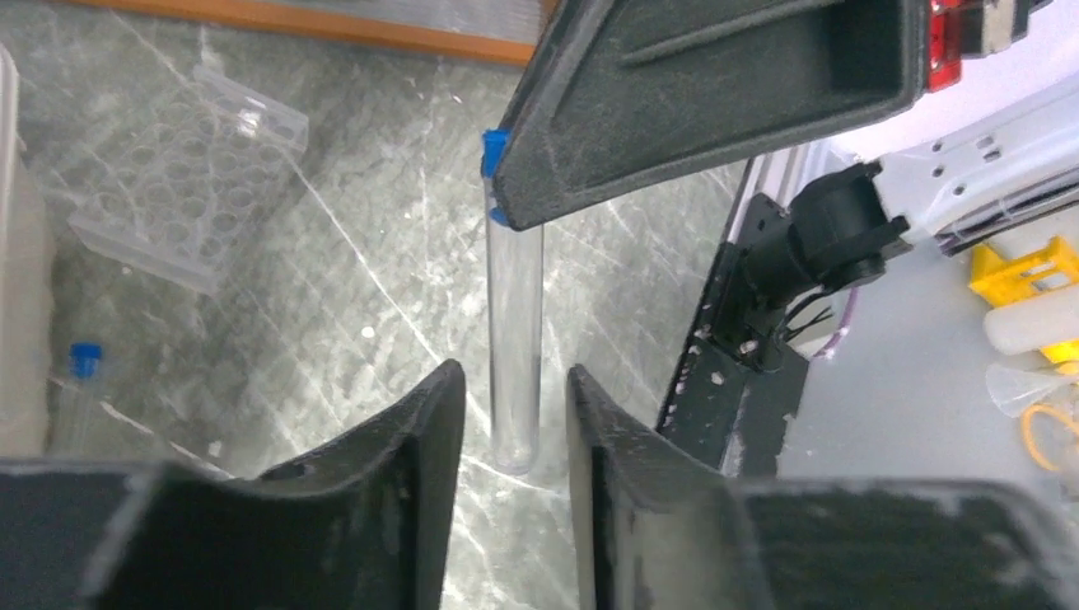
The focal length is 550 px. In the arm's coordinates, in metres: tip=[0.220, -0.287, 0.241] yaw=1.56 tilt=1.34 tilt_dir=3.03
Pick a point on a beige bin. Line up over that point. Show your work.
Beige bin: at (28, 248)
Where the gripper would land: (390, 478)
Offset right in the image ≈ -0.202 m
Offset up in the image ≈ 0.097 m
Image right, in the arm's axes = (cos(yaw), sin(yaw)) = (cos(1.56), sin(1.56)) = (0.011, 1.000)
Image up, in the arm's axes = (-sin(yaw), cos(yaw)) = (-1.000, 0.011)
Move = offset right × image right + offset up × image up = -0.202 × (0.011, 1.000) + 0.097 × (-1.000, 0.011) = (-0.099, -0.201) m
New position = tip + move = (0.220, -0.287) + (-0.099, -0.201) = (0.121, -0.488) m
Length of the move = √((-0.099)² + (-0.201)²) = 0.224 m
Already lined up (within 0.02 m)? 0.224 ≥ 0.02, so no
